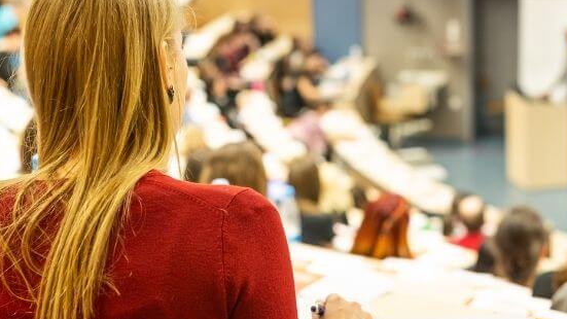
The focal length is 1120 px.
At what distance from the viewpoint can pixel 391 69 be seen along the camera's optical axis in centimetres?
1390

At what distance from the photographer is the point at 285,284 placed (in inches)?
48.7

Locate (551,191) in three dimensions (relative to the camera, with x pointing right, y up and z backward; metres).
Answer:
(2.66, -0.32, -11.08)

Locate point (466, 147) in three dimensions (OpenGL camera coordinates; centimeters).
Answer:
(218, 14, -1331)

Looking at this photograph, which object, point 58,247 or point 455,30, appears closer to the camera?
point 58,247

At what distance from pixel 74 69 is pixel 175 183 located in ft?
0.57

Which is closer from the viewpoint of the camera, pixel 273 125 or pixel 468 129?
pixel 273 125

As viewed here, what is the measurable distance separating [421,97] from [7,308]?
39.5ft

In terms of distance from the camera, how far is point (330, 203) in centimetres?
786

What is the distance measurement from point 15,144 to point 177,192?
5.53 meters

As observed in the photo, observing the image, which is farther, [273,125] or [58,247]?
[273,125]

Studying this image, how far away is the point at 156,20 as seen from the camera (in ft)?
4.16

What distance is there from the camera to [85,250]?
4.04 feet

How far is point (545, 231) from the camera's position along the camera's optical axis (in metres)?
4.83

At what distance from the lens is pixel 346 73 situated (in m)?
12.9

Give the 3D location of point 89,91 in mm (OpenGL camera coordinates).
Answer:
(-219, 77, -1262)

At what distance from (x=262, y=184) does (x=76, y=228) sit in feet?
7.63

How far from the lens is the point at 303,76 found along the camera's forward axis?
39.4 feet

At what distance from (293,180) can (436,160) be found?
273 inches

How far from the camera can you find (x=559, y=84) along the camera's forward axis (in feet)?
38.5

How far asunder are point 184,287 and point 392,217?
296cm

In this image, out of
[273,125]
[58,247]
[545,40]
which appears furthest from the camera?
[545,40]

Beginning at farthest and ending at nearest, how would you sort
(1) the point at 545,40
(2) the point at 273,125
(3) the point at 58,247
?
(1) the point at 545,40
(2) the point at 273,125
(3) the point at 58,247
